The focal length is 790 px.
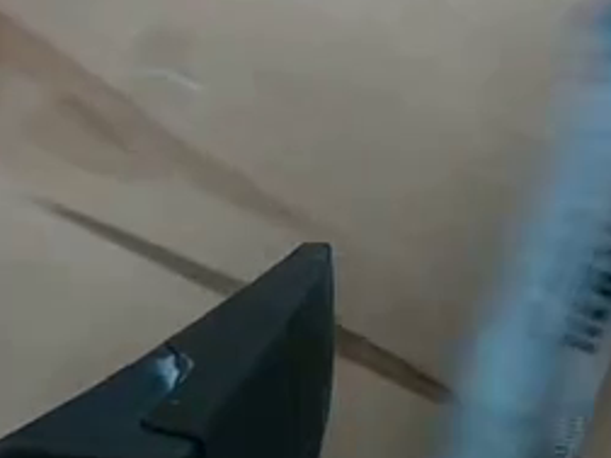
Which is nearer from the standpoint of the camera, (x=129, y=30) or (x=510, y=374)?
(x=510, y=374)

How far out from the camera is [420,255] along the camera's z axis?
0.386ft

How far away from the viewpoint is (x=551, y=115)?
11.7 centimetres

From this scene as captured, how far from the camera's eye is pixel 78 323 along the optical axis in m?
0.125

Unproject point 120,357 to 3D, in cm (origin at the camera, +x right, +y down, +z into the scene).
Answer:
(-2.6, 1.8, 12.3)

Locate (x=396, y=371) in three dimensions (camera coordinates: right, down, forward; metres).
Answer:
(0.013, 0.021, 0.116)

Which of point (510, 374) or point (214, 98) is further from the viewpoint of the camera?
point (214, 98)

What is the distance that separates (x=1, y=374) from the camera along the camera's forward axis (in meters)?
0.126

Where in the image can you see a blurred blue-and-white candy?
[597, 241]

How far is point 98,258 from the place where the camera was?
0.126 metres

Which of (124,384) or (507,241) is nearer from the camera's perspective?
(124,384)

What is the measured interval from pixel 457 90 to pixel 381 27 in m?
0.016

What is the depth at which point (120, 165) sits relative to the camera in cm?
12.7

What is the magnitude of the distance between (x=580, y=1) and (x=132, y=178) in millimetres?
75

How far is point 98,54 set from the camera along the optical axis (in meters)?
0.129

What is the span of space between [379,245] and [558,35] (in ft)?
0.142

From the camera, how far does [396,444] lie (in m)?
0.115
